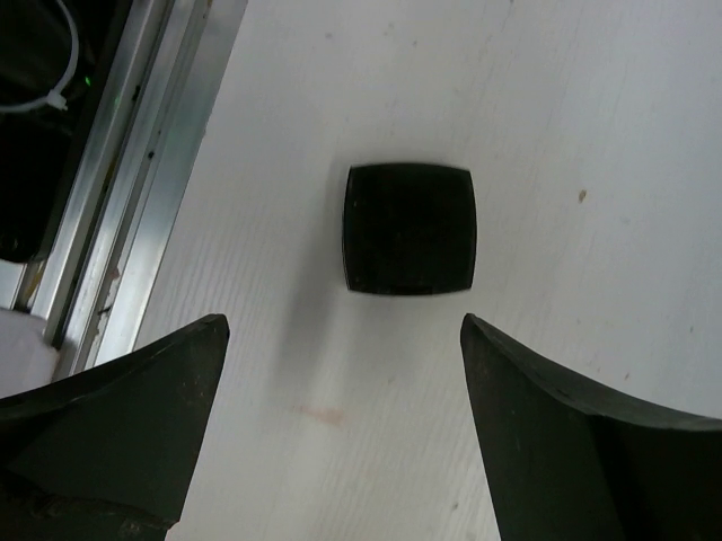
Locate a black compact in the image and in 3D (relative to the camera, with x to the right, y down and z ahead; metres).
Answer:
(408,229), at (0.023, -0.023, 0.215)

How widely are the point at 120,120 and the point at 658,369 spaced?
324 millimetres

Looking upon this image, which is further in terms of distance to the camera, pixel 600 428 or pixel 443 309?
pixel 443 309

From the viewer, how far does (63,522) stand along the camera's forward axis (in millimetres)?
73

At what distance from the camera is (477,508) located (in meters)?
0.241

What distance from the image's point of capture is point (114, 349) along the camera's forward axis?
0.227 m

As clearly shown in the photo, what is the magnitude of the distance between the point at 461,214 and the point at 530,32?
11.6 cm

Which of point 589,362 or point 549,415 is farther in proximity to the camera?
point 589,362

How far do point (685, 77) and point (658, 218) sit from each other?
82 mm

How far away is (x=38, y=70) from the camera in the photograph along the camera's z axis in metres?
0.210

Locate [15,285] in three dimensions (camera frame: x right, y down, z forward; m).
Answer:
(-0.176, 0.004, 0.222)

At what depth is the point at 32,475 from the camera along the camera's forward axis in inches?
2.48

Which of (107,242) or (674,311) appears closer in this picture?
(107,242)

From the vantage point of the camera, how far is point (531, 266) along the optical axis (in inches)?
9.53

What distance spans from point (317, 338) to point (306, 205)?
0.070m

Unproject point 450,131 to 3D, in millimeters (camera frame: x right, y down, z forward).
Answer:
(48, -79, 237)

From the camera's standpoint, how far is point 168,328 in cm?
22.6

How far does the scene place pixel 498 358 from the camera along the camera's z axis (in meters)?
0.112
